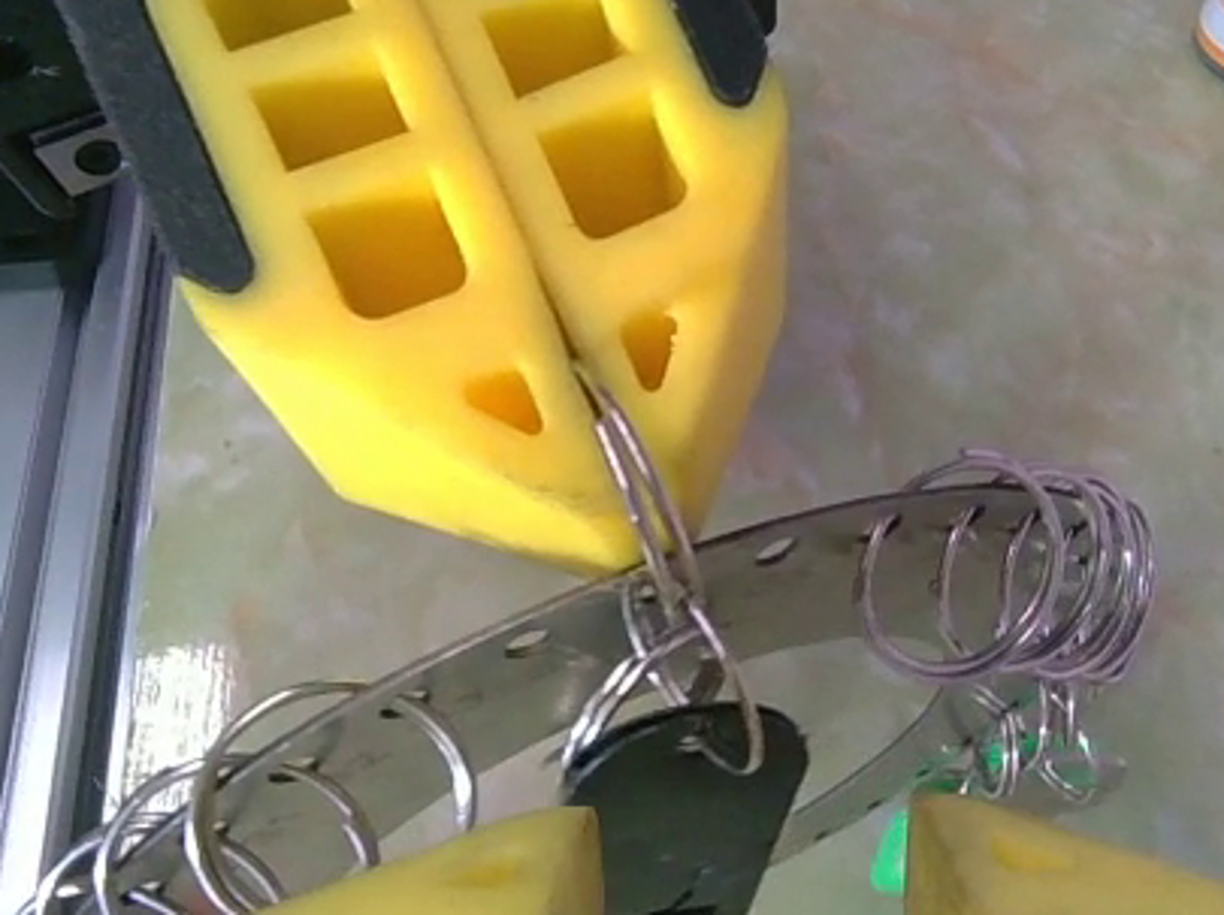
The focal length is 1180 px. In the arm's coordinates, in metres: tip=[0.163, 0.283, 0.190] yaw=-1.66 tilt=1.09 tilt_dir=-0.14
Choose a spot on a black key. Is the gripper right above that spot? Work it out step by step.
Black key: at (681, 798)
Going straight down, the gripper lands: below the image
Gap right in the image ≈ -0.005 m
Gap up in the image ≈ 0.009 m
Image right, in the arm's axes = (cos(yaw), sin(yaw)) = (cos(-1.66), sin(-1.66)) = (-0.089, -0.996)
Image up, in the arm's axes = (-sin(yaw), cos(yaw)) = (0.996, -0.089)
Move = gap right * image right + gap up * image up = -0.005 * (-0.089, -0.996) + 0.009 * (0.996, -0.089) = (0.009, 0.004) m
New position = tip + move = (0.163, 0.283) + (0.009, 0.004) = (0.172, 0.287) m
Length of the move = sqrt(0.009^2 + 0.004^2) = 0.010 m
Lined up (within 0.02 m)? 0.010 < 0.02, so yes
